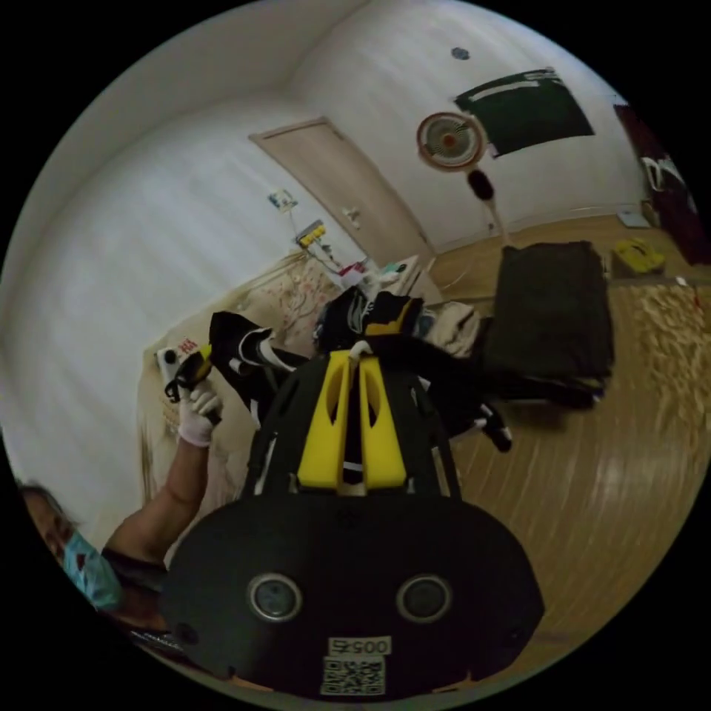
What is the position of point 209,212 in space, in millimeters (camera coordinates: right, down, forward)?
(-1158, -1233, 1203)

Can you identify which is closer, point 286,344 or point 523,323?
point 523,323

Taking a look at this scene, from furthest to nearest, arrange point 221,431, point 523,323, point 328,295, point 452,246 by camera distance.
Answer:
point 452,246, point 328,295, point 221,431, point 523,323

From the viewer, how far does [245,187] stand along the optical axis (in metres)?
1.35

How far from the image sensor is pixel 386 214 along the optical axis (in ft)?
7.44

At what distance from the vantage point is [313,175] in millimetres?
1702

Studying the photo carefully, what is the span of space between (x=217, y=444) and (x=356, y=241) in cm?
222.4

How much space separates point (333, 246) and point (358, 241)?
1.157 feet

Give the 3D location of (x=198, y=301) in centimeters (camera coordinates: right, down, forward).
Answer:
(-107.3, -43.7, 121.0)

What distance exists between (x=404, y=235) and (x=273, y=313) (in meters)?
2.10

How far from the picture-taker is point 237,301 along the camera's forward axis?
128.3 cm

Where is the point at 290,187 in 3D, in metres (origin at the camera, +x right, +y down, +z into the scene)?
(-0.596, -1.740, 1.593)

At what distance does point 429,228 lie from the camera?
2.54m

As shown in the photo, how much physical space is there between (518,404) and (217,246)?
6.732 feet

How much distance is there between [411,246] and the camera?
2505 mm

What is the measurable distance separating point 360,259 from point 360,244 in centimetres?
19.1

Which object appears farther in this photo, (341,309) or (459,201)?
(459,201)

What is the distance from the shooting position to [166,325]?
1.08 metres

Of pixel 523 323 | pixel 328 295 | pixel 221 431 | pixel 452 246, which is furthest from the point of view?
pixel 452 246

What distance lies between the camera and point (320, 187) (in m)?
1.75

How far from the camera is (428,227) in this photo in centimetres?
253.0

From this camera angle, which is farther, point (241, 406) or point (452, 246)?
point (452, 246)

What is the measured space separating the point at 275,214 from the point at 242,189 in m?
0.42
